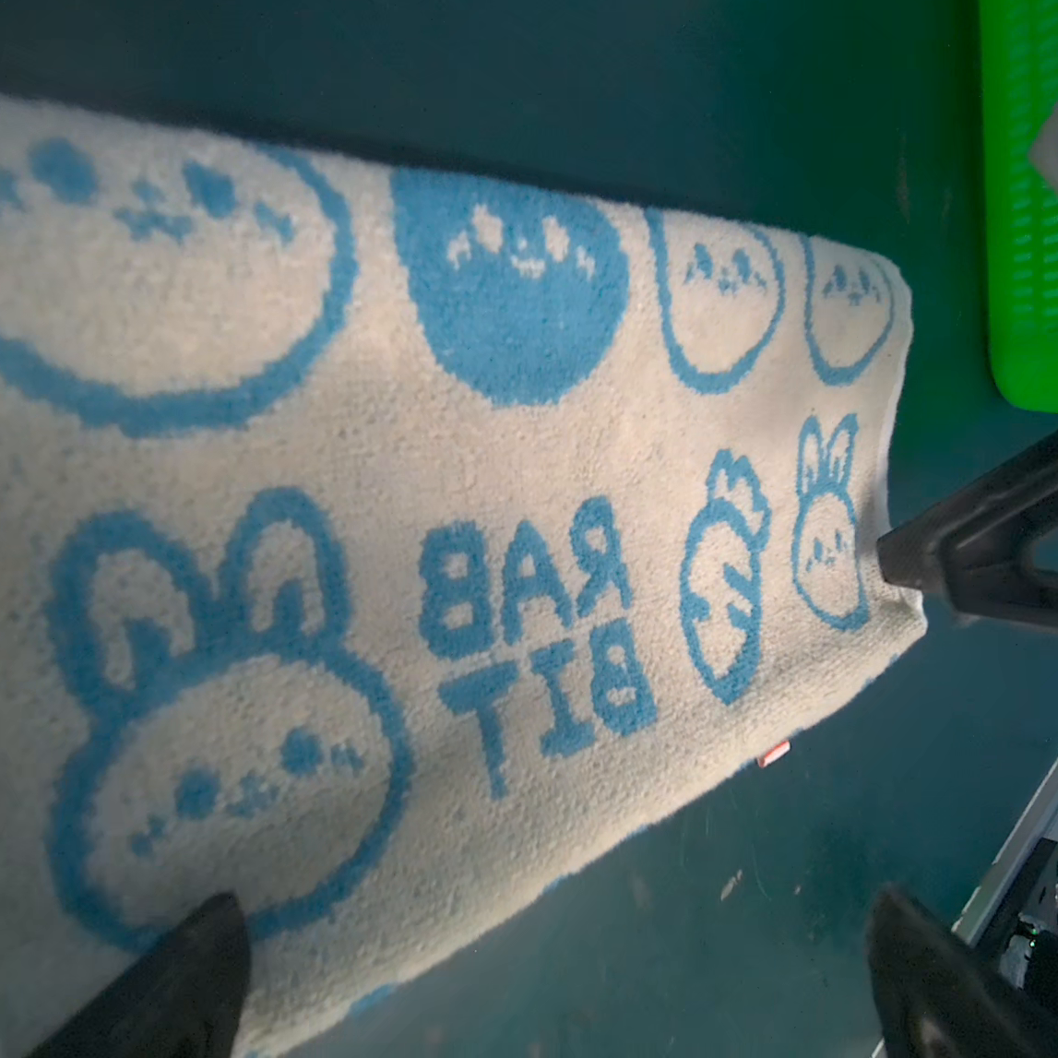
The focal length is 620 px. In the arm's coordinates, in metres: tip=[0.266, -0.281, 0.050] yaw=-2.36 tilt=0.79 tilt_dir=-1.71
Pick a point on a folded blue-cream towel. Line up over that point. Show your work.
Folded blue-cream towel: pixel (353, 487)
Spot straight below the gripper: (460, 813)
Gap right in the image ≈ -0.019 m
Gap up in the image ≈ 0.056 m
Image right, in the arm's axes = (cos(yaw), sin(yaw)) = (cos(-2.36), sin(-2.36)) = (-0.710, -0.704)
Image up, in the arm's axes = (-sin(yaw), cos(yaw)) = (0.704, -0.710)
Move = gap right × image right + gap up × image up = -0.019 × (-0.710, -0.704) + 0.056 × (0.704, -0.710) = (0.053, -0.026) m
Target = tip + move = (0.266, -0.281) + (0.053, -0.026) = (0.319, -0.307) m
Length of the move = √(0.053² + (-0.026)²) = 0.059 m
Already lined up (within 0.02 m)? 0.059 ≥ 0.02, so no
